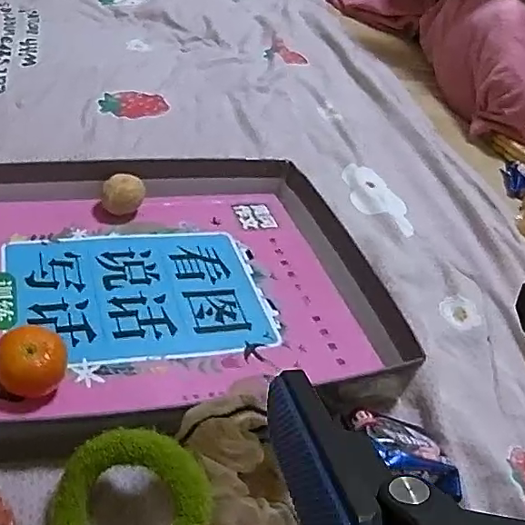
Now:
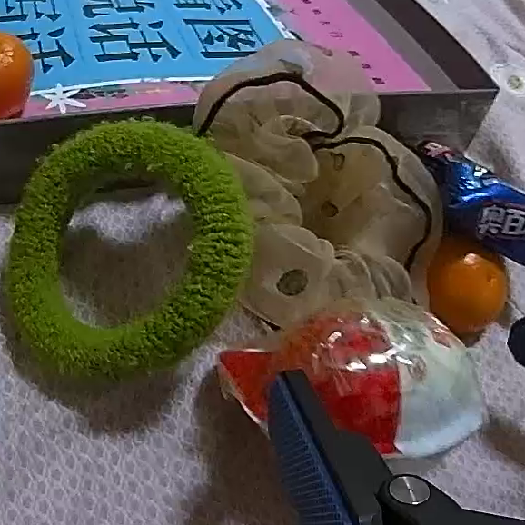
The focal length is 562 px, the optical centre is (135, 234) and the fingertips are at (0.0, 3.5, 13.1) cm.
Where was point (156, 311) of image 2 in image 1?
out of view
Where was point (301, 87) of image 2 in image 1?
[254, 412]
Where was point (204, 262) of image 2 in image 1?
out of view
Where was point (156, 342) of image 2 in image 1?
out of view
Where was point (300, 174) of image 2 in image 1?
[251, 460]
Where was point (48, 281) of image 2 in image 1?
out of view
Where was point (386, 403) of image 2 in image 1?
out of view
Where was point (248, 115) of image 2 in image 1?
[216, 429]
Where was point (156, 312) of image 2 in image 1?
out of view
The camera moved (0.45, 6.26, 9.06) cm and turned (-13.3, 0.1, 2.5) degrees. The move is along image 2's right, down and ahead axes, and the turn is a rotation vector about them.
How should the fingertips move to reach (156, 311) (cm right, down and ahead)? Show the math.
Match in image 1: out of view, so can't triangulate
Depth by eye: about 14.2 cm
Right of the camera = (x - centre x) * depth / focal length = (156 - 135) * 14.2 / 562 = 0.5 cm
Down from the camera = (y - centre y) * depth / focal length = (311 - 234) * 14.2 / 562 = 1.9 cm
Offset = (right, down, depth) - fingertips = (0.5, 1.9, 14.2) - (0.0, 3.5, 13.1) = (0.5, -1.6, 1.1) cm
Would closing now pinch that exact spot? no
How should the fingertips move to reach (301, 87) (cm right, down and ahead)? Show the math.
Match in image 1: (254, 412)
Lens distortion: too large to triangulate
Depth by eye: about 15.9 cm
Right of the camera: about 4.9 cm
Down from the camera: about -4.4 cm
Offset = (right, down, depth) - fingertips = (4.9, -4.4, 15.9) - (0.0, 3.5, 13.1) = (4.9, -7.9, 2.8) cm
Would closing now pinch that exact spot? no
